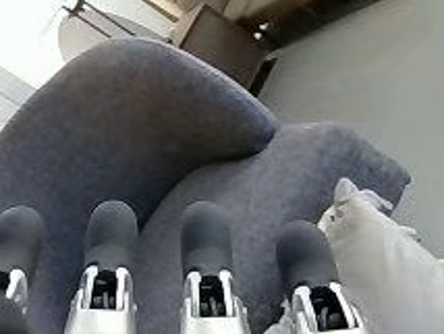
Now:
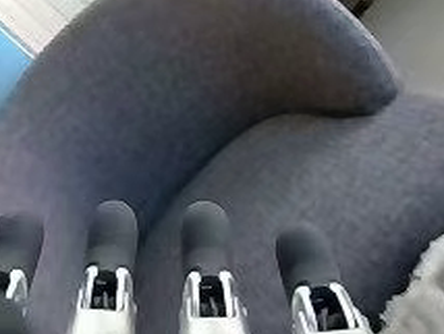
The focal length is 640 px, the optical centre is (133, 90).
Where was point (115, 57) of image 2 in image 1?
[50, 146]
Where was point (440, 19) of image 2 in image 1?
[328, 67]
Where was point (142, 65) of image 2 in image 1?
[74, 148]
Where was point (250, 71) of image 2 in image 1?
[164, 136]
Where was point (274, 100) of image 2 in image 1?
[189, 157]
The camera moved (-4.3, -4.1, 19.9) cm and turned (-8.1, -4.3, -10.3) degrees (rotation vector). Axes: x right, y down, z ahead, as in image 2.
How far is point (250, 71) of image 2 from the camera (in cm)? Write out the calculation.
Match in image 1: (164, 136)
Lens distortion: small
Without the rotation = (164, 136) rotated by (8.1, 4.3, 10.3) degrees = (212, 55)
Shift in x = 212 - 250 = -38 px
Pixels from centre = 212 - 133 = 79 px
Depth = (focal length * move right - pixels from centre * move ahead) / shift = (640 * (-4.3) - 79 * 19.9) / (-38) = (-2752 - 1572.1) / (-38) = -4324.1 / (-38) = 113.8 cm
